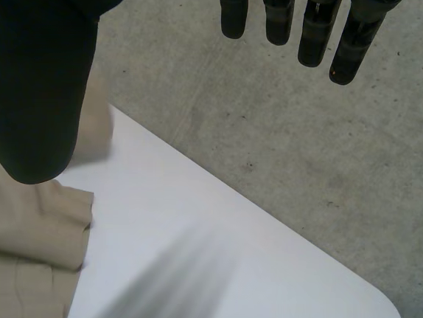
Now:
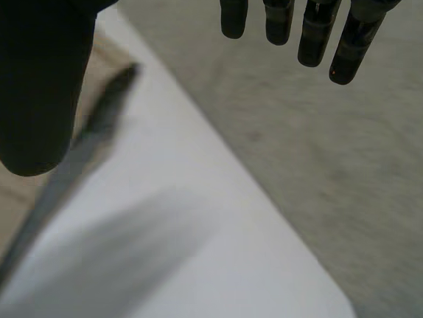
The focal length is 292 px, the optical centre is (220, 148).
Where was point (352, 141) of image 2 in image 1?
[338, 146]
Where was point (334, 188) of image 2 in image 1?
[336, 193]
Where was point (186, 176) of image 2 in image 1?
[200, 230]
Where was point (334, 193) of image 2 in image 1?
[337, 198]
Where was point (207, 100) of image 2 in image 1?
[192, 146]
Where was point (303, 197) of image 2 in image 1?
[311, 210]
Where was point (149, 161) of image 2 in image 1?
[164, 229]
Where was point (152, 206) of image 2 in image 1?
[182, 274]
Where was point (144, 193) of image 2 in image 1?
[170, 264]
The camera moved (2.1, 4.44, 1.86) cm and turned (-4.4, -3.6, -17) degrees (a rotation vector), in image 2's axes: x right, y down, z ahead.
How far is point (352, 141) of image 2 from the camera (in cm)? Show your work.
In image 1: (338, 146)
Lens distortion: small
With the camera's turn undone = (338, 146) rotated by (4.4, 3.6, 17) degrees = (358, 162)
Shift in y = 162 - 141 = 21 px
Pixels from centre = 162 - 148 = 14 px
Depth = (focal length · move down - pixels from centre · move ahead) / shift = (292 · 4.44 - 14 · 1.86) / 21 = (1296.48 - 26.04) / 21 = 1270.44 / 21 = 60.5 cm
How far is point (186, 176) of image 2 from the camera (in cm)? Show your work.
In image 1: (200, 230)
Lens distortion: small
With the camera's turn undone = (200, 230) rotated by (4.4, 3.6, 17) degrees = (199, 200)
Shift in y = 200 - 176 = 24 px
Pixels from centre = 200 - 148 = 52 px
Depth = (focal length · move down - pixels from centre · move ahead) / shift = (292 · 4.44 - 52 · 1.86) / 24 = (1296.48 - 96.72) / 24 = 1199.76 / 24 = 50.0 cm
